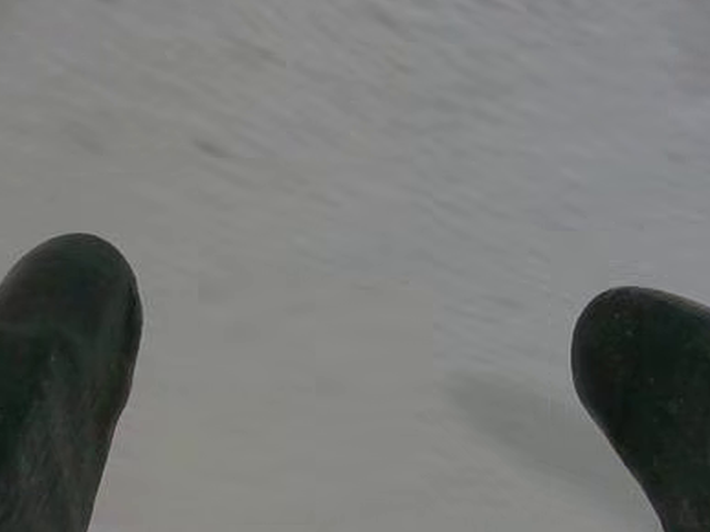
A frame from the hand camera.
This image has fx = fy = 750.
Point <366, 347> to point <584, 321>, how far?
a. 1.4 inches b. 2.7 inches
b
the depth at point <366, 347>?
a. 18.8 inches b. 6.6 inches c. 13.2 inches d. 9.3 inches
b
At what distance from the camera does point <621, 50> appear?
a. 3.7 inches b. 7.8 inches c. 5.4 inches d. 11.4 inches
c
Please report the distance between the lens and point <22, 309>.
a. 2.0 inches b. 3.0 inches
b
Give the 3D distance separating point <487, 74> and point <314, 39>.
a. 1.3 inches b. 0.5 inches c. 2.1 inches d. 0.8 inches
a
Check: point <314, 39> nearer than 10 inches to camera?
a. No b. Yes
b
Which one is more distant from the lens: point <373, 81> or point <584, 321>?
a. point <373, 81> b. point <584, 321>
a
